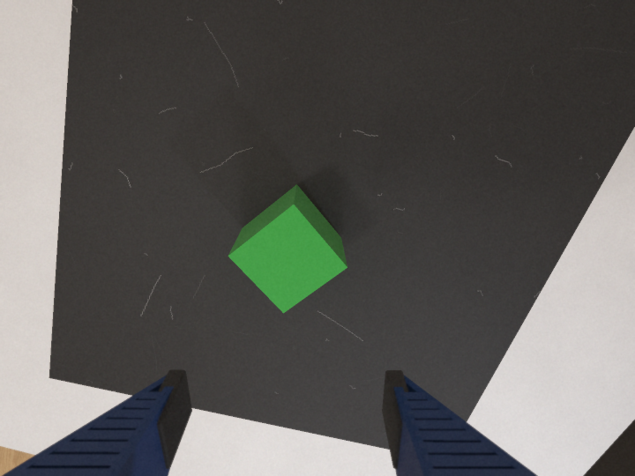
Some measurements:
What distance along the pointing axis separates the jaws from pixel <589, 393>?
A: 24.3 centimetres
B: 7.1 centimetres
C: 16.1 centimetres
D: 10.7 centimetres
C

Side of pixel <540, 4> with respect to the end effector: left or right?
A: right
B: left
A

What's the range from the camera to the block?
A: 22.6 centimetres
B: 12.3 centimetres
A

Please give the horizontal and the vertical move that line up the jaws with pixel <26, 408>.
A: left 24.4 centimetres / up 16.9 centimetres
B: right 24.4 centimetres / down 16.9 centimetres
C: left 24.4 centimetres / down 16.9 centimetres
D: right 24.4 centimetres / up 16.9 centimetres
C

